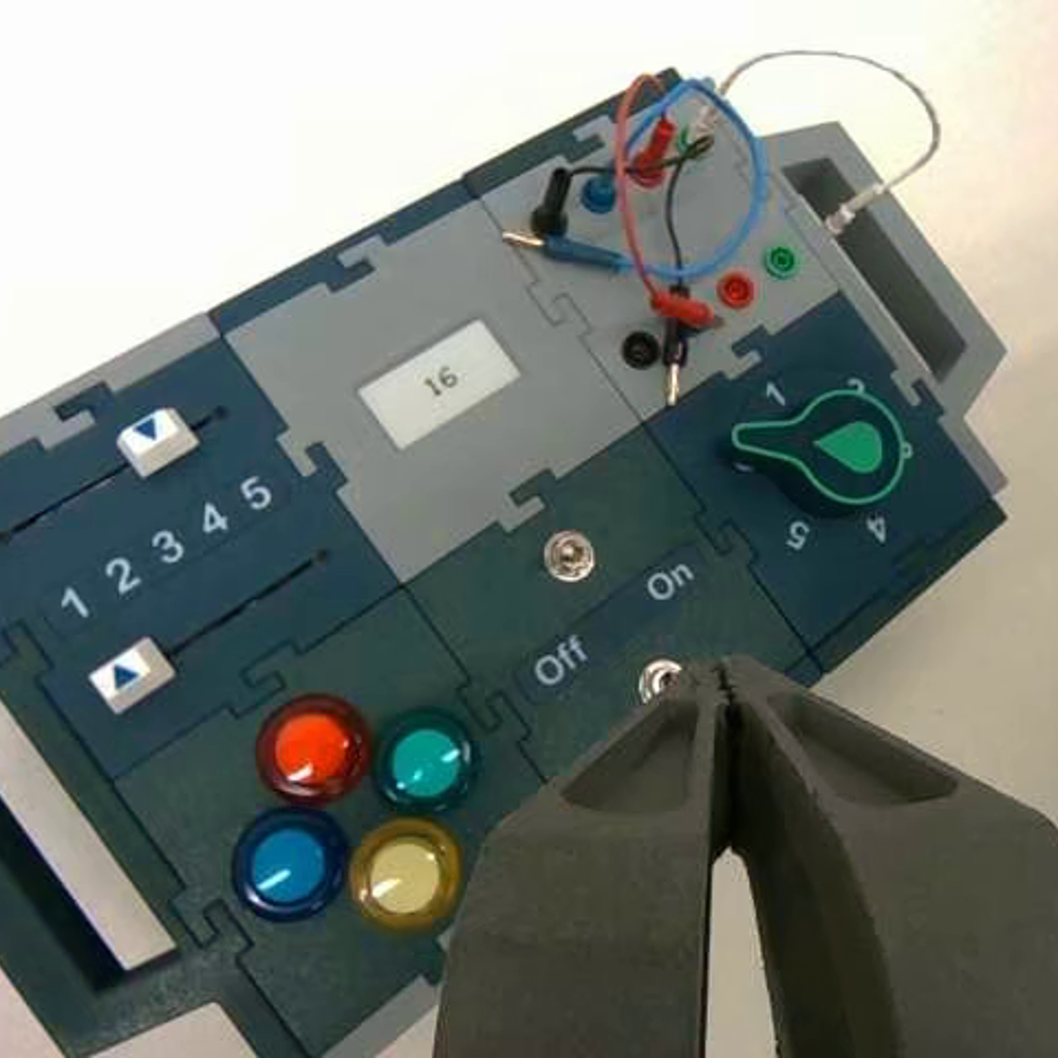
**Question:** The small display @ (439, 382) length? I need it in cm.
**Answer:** It's about 4.8 centimetres long.

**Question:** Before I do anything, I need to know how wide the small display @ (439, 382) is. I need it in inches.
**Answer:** The small display @ (439, 382): about 1.0 inches.

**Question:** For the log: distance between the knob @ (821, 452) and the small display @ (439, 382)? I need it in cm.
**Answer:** 13.3 centimetres or so.

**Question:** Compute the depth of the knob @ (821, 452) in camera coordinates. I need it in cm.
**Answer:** It's 33.2 centimetres away.

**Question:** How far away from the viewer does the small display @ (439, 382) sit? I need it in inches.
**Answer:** The depth is 12.8 inches.

